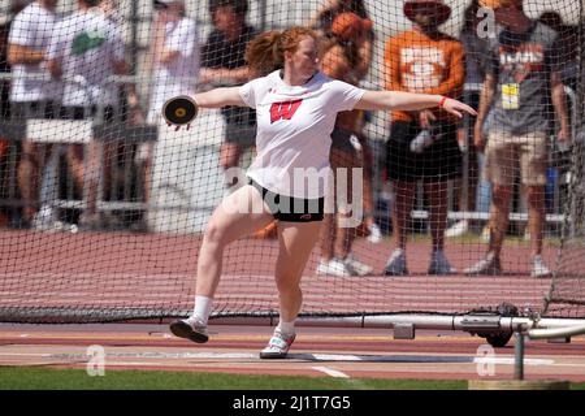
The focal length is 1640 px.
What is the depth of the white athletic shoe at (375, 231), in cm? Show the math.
Opposite edges: (375, 222), (375, 243)
Actual size across the view ~ 22.1 cm
Size in the image = 243 - 222 = 21 px
Depth = focal length * actual size / size in the image = 1640 * 22.1 / 21 = 1725.9 cm
